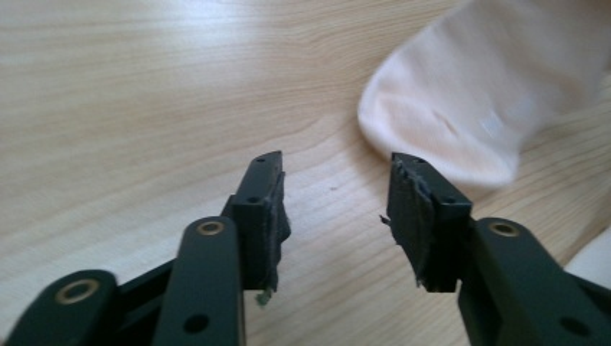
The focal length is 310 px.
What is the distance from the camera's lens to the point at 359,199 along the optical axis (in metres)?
0.134

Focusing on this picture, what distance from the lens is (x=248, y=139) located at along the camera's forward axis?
137mm

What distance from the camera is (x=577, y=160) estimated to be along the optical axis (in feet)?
0.569

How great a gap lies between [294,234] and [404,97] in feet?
0.309

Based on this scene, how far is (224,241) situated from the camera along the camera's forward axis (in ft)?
0.224

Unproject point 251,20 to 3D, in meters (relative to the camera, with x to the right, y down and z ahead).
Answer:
(-0.029, -0.084, 0.172)

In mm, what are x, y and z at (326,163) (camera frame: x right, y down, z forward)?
(10, -4, 139)

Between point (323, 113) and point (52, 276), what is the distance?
0.121 meters

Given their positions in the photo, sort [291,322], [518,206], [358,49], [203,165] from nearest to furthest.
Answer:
[291,322] → [203,165] → [518,206] → [358,49]

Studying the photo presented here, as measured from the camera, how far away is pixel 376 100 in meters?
0.158

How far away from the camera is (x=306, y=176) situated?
134 mm

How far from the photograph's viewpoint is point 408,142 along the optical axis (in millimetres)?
147

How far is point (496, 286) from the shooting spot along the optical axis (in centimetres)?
5.6

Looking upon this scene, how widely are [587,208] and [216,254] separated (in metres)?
0.189

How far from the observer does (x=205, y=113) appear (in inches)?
5.45

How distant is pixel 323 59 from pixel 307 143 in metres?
0.056

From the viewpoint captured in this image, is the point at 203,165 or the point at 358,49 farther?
the point at 358,49

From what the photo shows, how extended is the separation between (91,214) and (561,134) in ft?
0.786

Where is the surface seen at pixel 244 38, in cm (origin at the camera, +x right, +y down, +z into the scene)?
(-3.2, -7.1, 16.5)

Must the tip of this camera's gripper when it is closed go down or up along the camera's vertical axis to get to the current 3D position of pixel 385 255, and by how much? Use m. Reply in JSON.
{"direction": "down", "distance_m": 0.027}

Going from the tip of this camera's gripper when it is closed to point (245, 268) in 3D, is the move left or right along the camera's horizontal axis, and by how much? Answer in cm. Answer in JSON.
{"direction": "left", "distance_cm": 2.5}

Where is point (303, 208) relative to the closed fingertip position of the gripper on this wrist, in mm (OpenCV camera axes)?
(-11, 8, 15)

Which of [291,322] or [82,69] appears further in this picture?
[82,69]

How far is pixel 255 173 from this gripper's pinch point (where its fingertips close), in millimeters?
35

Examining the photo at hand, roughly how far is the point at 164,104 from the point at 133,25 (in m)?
0.052

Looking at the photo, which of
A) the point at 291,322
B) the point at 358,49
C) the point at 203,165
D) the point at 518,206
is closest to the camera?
the point at 291,322

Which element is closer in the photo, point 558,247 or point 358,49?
point 558,247
